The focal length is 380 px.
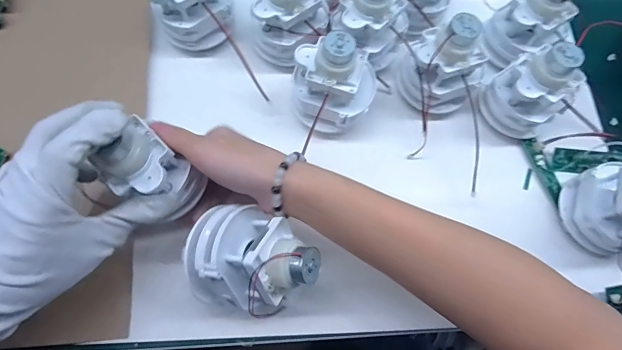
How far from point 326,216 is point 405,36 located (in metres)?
0.21

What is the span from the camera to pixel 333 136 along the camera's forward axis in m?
0.34

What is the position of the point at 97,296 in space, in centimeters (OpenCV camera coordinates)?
(-16.6, 9.5, 29.6)

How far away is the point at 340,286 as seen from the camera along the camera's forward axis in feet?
1.01

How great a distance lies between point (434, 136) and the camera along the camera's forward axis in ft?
1.15

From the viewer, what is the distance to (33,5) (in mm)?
373

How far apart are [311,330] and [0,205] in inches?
8.53

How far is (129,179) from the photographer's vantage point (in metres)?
0.24

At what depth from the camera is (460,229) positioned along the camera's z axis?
232 mm

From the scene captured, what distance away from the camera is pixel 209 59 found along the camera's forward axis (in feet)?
1.19

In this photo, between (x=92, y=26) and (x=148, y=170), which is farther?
(x=92, y=26)

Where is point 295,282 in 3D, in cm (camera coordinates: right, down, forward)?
(-1.0, 6.8, 24.1)

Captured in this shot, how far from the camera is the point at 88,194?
274mm

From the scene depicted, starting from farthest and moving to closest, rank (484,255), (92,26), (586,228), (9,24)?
(92,26), (9,24), (586,228), (484,255)

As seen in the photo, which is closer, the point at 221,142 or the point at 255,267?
the point at 255,267

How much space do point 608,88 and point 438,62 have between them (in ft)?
0.80

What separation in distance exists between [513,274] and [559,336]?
0.120 feet

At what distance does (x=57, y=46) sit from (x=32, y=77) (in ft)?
0.14

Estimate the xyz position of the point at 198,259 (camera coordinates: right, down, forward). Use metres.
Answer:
(-0.071, 0.053, 0.239)

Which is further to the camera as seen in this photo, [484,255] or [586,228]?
[586,228]

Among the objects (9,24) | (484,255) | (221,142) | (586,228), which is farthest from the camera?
(9,24)

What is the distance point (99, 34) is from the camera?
0.45 metres

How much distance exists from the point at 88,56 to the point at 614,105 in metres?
0.59
